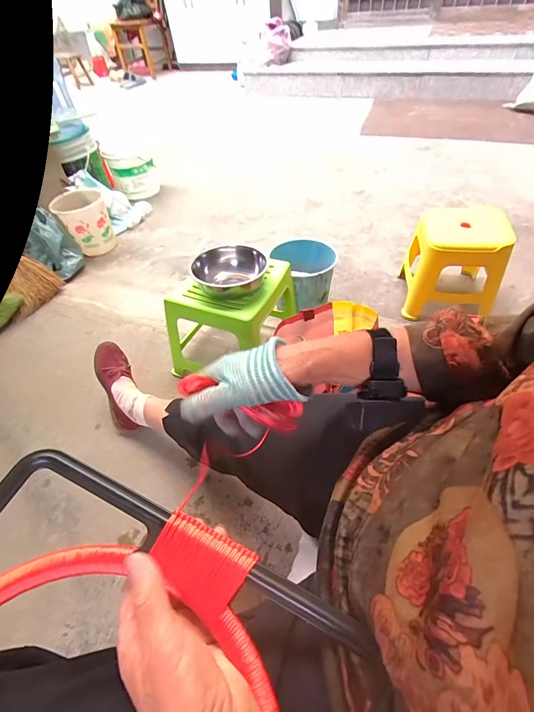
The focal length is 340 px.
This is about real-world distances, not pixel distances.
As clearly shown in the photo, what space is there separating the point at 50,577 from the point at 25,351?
1.180 meters

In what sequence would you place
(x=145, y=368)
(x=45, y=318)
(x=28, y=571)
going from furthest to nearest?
(x=45, y=318)
(x=145, y=368)
(x=28, y=571)

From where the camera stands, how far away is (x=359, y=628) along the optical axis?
0.793ft

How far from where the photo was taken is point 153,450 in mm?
914

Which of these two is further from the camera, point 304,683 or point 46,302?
point 46,302

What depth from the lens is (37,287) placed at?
1.311m

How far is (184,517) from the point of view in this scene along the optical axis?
277 millimetres

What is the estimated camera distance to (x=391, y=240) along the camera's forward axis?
57.01 inches

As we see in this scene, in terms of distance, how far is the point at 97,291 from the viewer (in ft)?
4.608

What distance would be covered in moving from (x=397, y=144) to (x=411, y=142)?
5.39 inches

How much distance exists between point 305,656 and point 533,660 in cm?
19.0

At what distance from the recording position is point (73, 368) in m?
1.138

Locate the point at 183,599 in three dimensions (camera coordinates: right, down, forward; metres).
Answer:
(-0.061, 0.179, 0.253)

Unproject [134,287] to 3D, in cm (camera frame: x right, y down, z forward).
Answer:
(-55.3, -28.4, 143.5)

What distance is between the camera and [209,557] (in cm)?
26.5

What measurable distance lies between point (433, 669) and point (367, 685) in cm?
9.4

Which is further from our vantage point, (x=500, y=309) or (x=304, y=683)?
(x=500, y=309)

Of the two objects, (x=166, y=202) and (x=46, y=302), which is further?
(x=166, y=202)

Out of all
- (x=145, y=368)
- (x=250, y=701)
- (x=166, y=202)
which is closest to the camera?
(x=250, y=701)

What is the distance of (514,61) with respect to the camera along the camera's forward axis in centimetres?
195.4

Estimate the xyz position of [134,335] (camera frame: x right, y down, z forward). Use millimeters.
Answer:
(-465, -72, 1206)

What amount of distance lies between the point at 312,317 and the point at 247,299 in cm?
18.0

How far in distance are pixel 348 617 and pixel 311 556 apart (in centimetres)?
18.7
